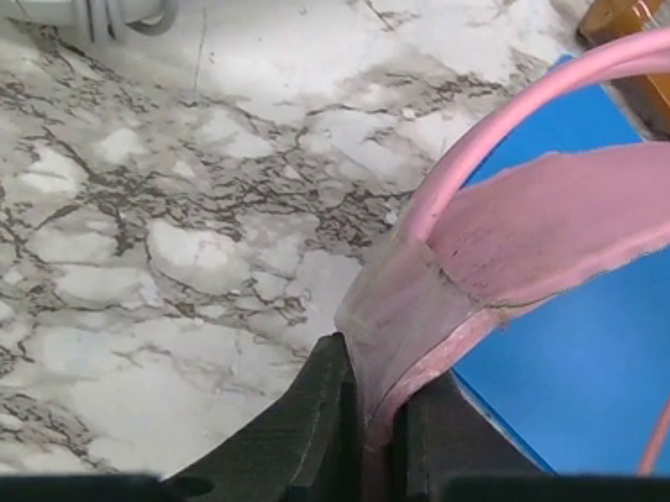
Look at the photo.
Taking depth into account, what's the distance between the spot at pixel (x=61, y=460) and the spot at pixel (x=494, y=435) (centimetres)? In the real scene, the spot at pixel (x=61, y=460) and the spot at pixel (x=494, y=435) are separated by 20.7 cm, point to point.
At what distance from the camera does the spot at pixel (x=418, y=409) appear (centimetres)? The picture puts the spot at pixel (x=418, y=409) at a depth of 9.9 cm.
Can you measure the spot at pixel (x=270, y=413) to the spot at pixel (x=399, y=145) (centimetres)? A string stretched from the spot at pixel (x=270, y=413) to the spot at pixel (x=399, y=145) would measure 21.8 cm.
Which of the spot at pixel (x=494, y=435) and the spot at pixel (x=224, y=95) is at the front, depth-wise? Of the spot at pixel (x=224, y=95) and the spot at pixel (x=494, y=435), the one nearer the lens is the spot at pixel (x=494, y=435).
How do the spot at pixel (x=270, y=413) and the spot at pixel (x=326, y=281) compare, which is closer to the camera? Between the spot at pixel (x=270, y=413) and the spot at pixel (x=326, y=281), the one that comes first in depth is the spot at pixel (x=270, y=413).
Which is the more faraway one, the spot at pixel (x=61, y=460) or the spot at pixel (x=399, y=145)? Of the pair the spot at pixel (x=61, y=460) and the spot at pixel (x=399, y=145), the one farther out is the spot at pixel (x=399, y=145).
